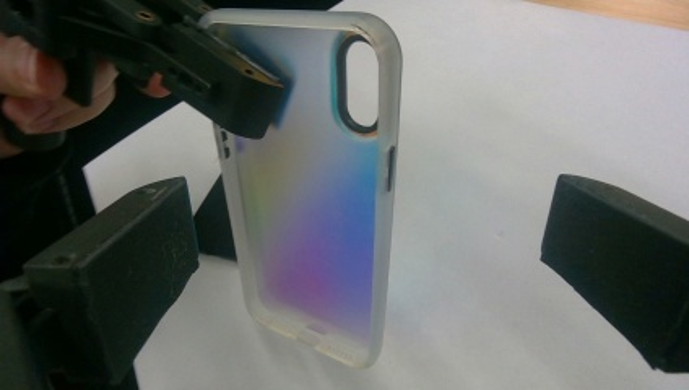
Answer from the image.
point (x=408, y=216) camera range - 10 in
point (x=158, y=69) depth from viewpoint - 5 in
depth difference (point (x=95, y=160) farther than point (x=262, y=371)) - 9 in
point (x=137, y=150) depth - 17 in
